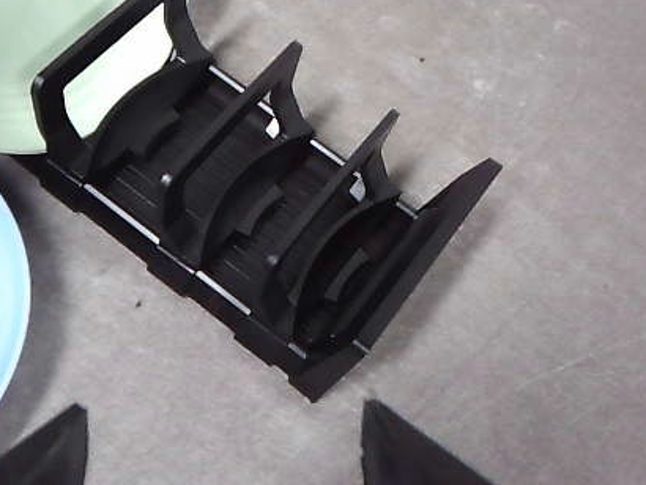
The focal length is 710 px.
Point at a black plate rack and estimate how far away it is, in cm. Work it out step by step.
Position in the image: (293, 238)
Edge pixels: (76, 42), (412, 287)
Apparent size = sqrt((412 - 76)**2 + (287 - 42)**2) = 416 px
Real size ~ 18.0 cm
Depth = focal length * real size / apparent size = 710 * 18.0 / 416 = 30.7 cm
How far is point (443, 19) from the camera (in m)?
0.460
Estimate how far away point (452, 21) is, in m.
0.460
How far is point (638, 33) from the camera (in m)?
0.480
